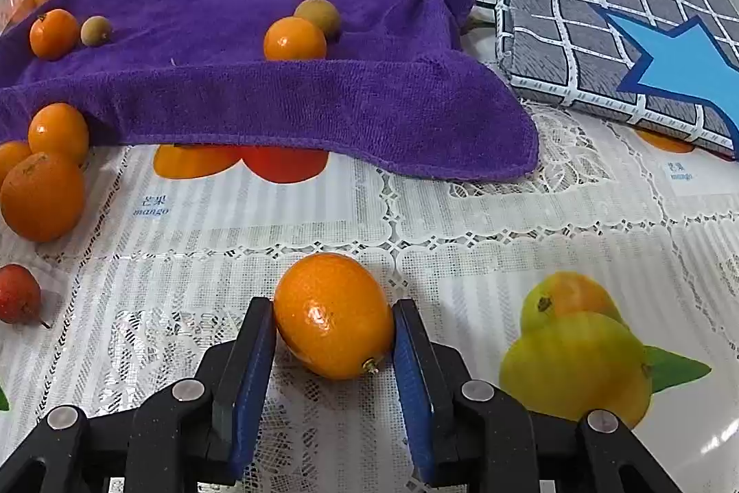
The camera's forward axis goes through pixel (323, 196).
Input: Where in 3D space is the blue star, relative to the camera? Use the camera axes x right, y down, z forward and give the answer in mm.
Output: (193, -73, 177)
